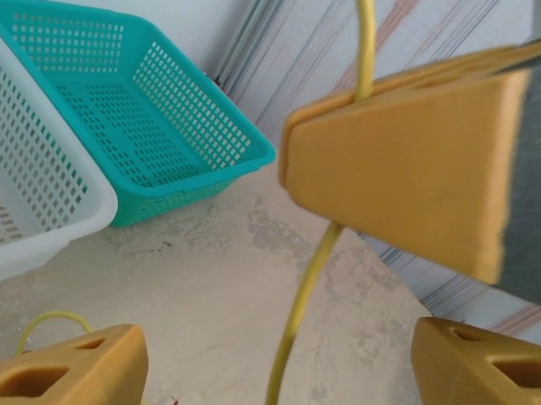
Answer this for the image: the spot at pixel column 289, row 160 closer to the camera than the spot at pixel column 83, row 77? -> Yep.
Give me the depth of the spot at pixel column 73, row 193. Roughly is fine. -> 37 centimetres.
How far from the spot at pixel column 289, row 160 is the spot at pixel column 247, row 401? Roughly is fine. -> 39 centimetres.
